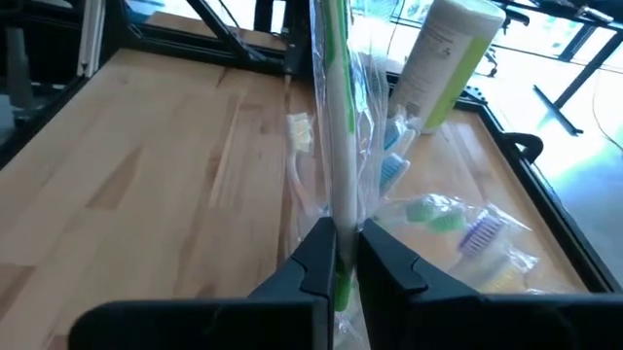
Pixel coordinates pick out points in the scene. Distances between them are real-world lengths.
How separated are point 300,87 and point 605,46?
10.138ft

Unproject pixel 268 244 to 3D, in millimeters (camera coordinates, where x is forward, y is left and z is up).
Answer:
(356, 56, -79)

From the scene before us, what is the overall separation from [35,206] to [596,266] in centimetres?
68.1

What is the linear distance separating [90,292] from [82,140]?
21.4 cm

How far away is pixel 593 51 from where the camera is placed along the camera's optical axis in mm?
3152

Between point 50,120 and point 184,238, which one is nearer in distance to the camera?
point 184,238

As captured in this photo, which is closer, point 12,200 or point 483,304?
point 483,304

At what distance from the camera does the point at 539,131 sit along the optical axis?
2556 millimetres

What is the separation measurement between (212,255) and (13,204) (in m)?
0.212

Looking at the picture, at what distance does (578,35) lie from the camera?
123.54 inches

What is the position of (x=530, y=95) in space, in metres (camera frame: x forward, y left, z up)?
(3.017, -2.054, 0.766)

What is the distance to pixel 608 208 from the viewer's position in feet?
6.713

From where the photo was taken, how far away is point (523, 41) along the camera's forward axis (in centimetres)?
323.2

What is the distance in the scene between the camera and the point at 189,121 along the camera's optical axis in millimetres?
470

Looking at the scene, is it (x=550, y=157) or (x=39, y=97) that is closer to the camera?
(x=39, y=97)

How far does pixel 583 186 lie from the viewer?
7.074 feet

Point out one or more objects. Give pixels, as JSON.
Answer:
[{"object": "green-handled toothbrush", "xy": [331, 126]}]

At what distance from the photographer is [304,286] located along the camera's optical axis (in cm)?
6.2
